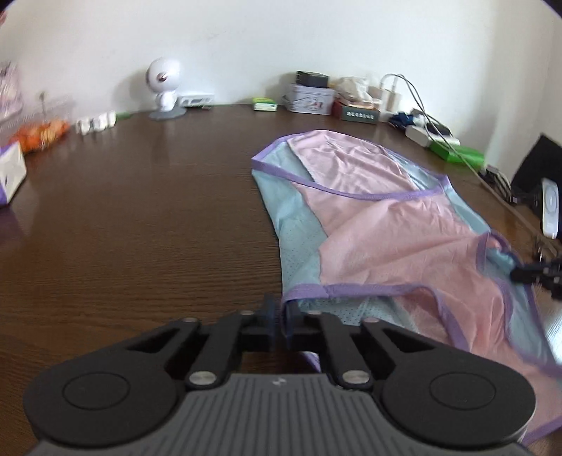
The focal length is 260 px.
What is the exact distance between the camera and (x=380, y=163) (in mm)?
374

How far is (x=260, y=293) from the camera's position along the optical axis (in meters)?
0.187

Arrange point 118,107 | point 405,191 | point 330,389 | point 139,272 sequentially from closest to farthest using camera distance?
point 330,389 < point 139,272 < point 405,191 < point 118,107

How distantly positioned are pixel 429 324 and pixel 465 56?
889 mm

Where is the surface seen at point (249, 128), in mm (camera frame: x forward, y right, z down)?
(444, -57, -195)

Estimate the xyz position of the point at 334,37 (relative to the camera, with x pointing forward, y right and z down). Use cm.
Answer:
(50.7, 13.1, -49.8)

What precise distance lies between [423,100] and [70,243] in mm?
894

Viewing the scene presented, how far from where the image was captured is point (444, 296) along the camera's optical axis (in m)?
0.176

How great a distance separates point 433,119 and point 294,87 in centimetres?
39.3

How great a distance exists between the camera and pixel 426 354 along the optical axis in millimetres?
65

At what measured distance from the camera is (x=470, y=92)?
0.627m

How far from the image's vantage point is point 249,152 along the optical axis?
1.188 ft

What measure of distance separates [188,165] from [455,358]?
341 millimetres

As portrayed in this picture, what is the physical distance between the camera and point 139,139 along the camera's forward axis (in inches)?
15.14

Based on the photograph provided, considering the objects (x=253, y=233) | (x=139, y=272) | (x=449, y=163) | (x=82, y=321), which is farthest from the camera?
(x=449, y=163)

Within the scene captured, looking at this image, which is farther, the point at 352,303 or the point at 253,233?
the point at 253,233

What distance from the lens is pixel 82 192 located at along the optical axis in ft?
0.853

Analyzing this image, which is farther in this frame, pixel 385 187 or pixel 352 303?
pixel 385 187

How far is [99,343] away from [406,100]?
0.831m

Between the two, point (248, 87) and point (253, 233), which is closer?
point (253, 233)

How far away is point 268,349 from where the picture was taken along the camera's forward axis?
0.093m

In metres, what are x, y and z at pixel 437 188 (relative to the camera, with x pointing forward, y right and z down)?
(0.336, 0.228, -0.073)

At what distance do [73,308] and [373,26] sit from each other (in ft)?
2.613
